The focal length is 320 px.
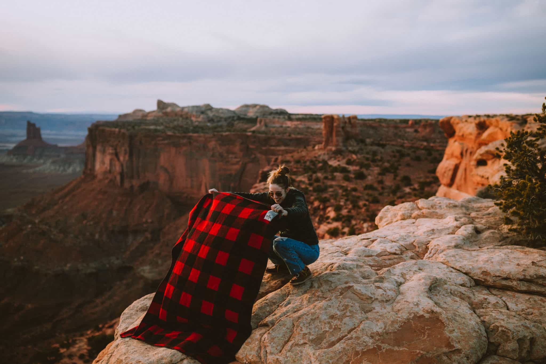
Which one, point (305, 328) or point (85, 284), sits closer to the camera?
point (305, 328)

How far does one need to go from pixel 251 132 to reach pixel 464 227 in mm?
33506

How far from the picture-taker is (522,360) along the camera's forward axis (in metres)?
3.05

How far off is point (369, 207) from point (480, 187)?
6.29m

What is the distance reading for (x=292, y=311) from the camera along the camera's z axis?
3.87m

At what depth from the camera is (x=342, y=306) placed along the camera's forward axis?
12.3 ft

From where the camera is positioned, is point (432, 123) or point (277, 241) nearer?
point (277, 241)

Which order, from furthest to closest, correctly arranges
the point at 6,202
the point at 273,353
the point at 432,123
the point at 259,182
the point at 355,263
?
the point at 6,202, the point at 432,123, the point at 259,182, the point at 355,263, the point at 273,353

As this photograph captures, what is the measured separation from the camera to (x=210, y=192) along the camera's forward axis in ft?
16.0

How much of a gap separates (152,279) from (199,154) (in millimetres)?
15219

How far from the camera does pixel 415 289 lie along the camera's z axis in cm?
394

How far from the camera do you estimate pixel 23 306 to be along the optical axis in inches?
805

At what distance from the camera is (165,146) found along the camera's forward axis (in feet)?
118

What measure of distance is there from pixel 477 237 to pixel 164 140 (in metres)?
34.8

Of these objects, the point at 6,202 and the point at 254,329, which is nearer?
the point at 254,329

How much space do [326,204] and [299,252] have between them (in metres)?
14.4

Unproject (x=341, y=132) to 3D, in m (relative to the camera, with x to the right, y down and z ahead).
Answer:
(5.59, -4.07, 26.27)

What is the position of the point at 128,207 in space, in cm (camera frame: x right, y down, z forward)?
(-1578, 277, 3506)

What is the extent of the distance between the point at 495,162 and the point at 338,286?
10.5 m

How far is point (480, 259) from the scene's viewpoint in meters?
4.62

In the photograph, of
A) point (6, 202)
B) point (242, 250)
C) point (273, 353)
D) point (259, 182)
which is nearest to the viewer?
point (273, 353)

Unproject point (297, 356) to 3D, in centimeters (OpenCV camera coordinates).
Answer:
(25, 178, 326)

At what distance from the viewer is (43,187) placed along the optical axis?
6494 cm
